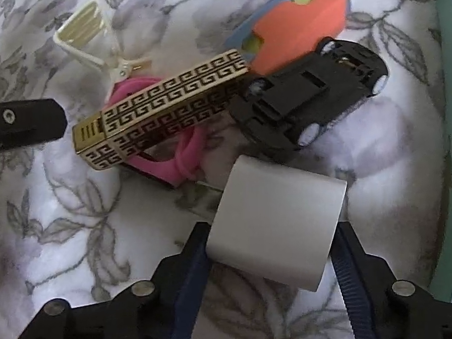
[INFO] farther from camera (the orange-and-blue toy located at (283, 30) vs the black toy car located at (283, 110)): The orange-and-blue toy
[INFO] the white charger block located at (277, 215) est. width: 41 mm
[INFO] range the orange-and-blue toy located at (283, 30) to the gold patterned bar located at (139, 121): 77 mm
